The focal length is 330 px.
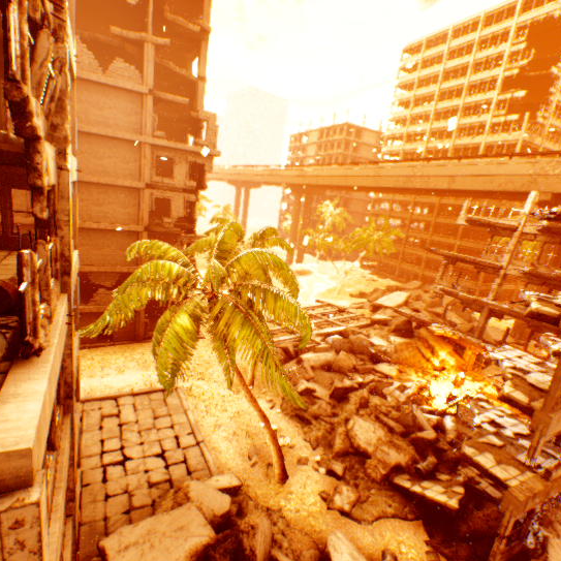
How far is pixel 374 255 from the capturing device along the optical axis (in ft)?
224

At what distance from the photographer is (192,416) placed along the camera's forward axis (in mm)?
17743

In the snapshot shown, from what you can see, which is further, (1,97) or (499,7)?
(499,7)

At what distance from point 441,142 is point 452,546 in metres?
57.4

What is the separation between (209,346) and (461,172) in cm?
3230

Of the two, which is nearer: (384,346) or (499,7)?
(384,346)

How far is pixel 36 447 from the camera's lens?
3.20 meters

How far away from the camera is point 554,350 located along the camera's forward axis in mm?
15989

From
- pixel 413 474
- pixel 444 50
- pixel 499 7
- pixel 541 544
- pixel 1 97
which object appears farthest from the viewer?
pixel 444 50

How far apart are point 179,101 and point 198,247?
36.0 ft

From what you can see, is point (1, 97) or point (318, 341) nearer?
point (1, 97)

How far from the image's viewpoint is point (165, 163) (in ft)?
108

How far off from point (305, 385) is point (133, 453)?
31.7 feet

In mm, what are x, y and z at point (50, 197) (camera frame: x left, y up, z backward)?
(4431, 1584, -6156)

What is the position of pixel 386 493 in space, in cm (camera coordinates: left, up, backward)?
(-462, -932, -1467)

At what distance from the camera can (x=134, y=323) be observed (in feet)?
85.5

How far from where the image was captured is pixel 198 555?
29.9 ft

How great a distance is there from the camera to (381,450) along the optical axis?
1607cm

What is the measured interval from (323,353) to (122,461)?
15721mm

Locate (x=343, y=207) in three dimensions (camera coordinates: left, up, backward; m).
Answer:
(-14.87, 17.52, -79.84)

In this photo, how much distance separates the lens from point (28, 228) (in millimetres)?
21068

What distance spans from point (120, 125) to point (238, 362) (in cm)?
1885

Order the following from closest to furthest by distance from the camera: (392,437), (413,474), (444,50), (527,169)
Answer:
(413,474), (392,437), (527,169), (444,50)
